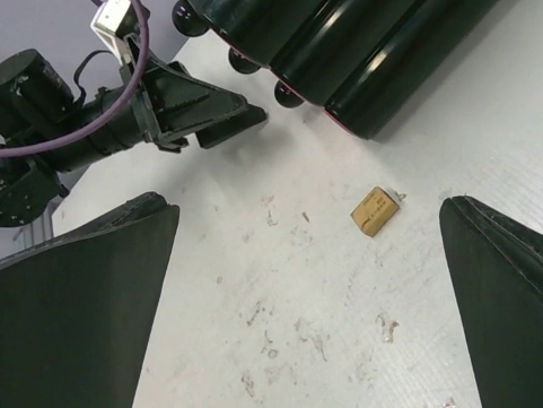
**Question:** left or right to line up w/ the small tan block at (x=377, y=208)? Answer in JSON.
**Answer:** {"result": "right"}

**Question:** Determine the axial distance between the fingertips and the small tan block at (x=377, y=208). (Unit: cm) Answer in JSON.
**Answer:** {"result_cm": 11.8}

